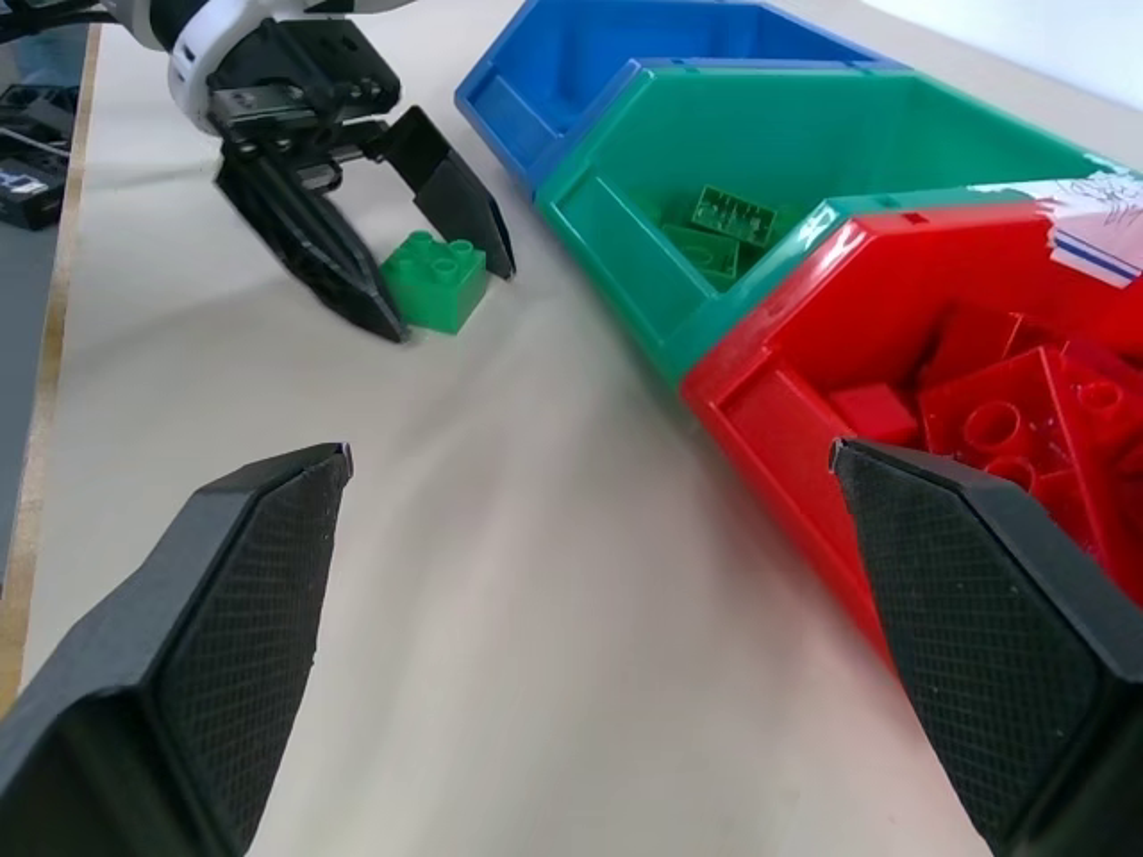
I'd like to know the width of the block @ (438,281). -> ~38 millimetres.
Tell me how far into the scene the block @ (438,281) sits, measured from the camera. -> ~246 millimetres.
